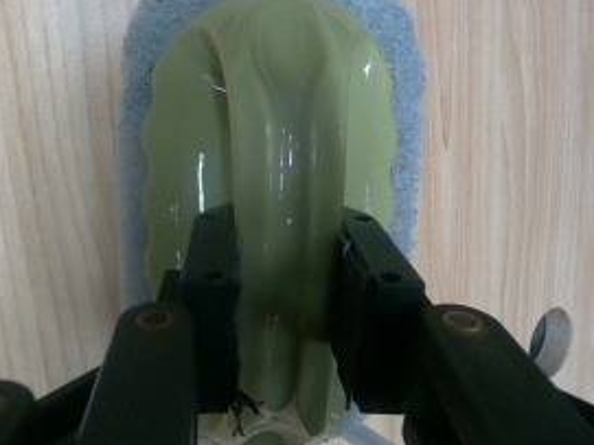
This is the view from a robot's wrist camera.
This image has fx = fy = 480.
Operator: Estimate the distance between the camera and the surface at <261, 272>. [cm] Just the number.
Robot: 9
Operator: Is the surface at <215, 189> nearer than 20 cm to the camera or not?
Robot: Yes.
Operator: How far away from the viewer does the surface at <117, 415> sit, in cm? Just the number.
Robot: 5
